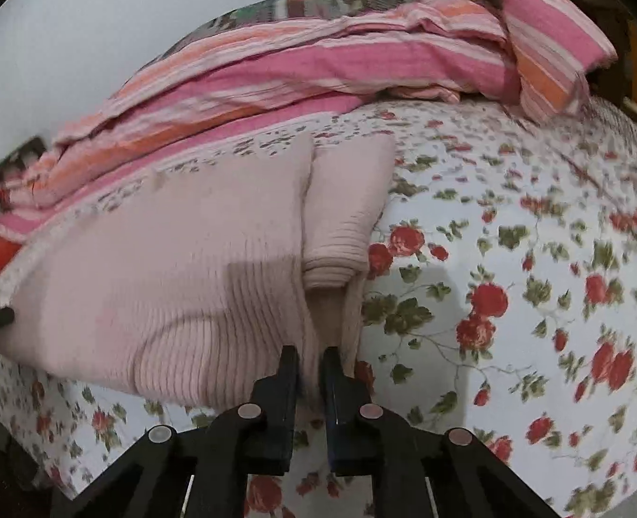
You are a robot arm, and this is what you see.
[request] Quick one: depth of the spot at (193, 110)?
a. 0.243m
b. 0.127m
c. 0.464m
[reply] c.
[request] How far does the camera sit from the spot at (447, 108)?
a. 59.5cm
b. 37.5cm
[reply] b.
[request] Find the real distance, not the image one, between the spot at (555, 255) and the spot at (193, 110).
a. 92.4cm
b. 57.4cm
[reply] b.
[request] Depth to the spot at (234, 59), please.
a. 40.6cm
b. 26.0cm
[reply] a.
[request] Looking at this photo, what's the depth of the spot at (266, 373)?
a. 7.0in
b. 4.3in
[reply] b.
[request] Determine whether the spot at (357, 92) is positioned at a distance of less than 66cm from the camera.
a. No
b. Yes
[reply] b.
